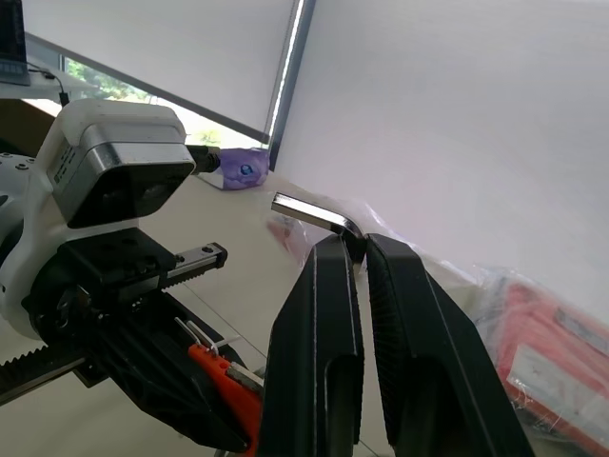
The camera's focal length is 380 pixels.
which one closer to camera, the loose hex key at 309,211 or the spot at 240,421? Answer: loose hex key at 309,211
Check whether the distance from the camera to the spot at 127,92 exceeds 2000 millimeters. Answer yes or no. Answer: no
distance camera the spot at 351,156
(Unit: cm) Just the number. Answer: 82.5
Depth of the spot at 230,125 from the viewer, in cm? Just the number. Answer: 97.2
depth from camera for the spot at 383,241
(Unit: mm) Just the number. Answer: 90
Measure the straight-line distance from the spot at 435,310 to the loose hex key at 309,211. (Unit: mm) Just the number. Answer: 46
